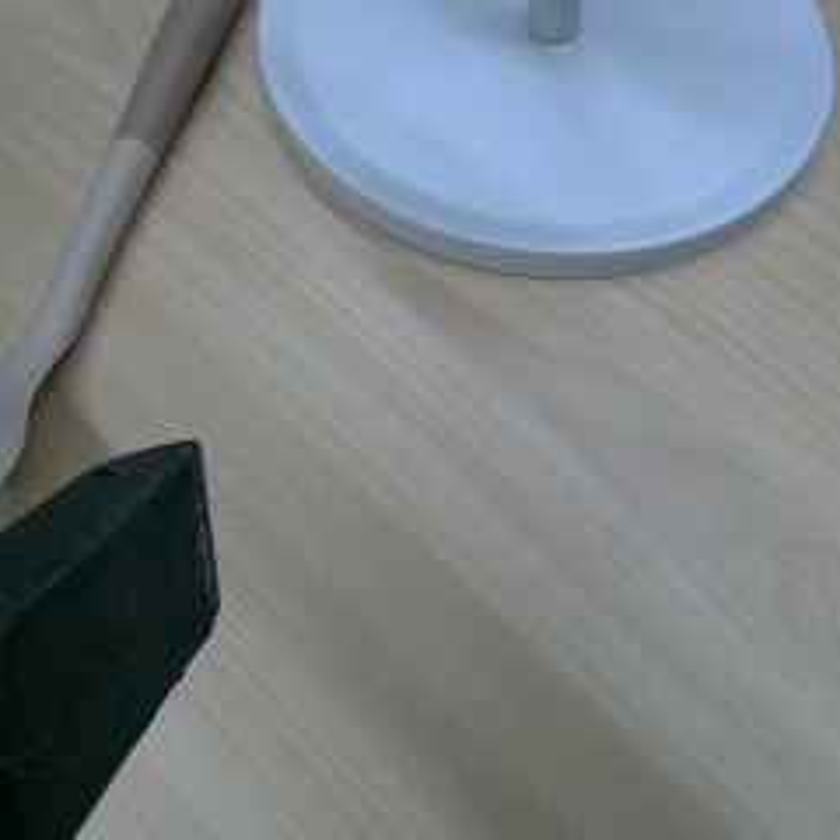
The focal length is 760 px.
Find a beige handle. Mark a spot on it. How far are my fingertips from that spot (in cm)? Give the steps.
Where the fingertips would meet: at (573, 463), depth ≈ 11.2 cm
Beige handle: at (141, 127), depth ≈ 23.9 cm
Forward = object depth − fingertip depth = 23.9 − 11.2 = 12.7 cm
Right of the fingertips ≈ -12.6 cm
Down from the fingertips ≈ -9.9 cm
Total distance = √(forward² + right² + down²) = √(12.7² + (-12.6)² + (-9.9)²) = 20.4 cm
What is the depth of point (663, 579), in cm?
20.3
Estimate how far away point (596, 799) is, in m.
0.180
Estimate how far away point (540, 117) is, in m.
0.258
